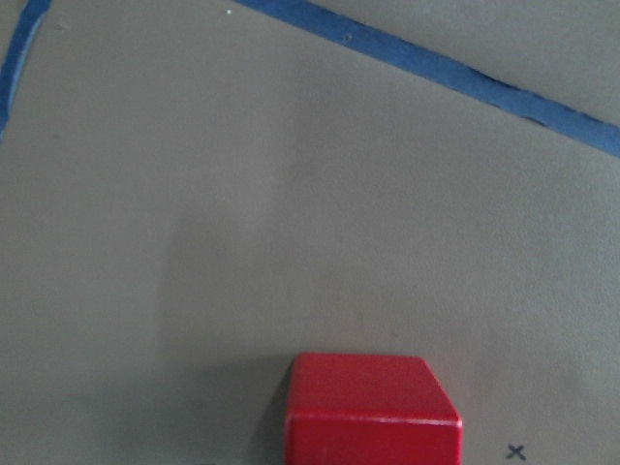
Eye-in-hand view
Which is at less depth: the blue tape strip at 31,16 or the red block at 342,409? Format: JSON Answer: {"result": "red block"}
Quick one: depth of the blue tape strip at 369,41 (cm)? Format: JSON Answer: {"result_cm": 16.7}
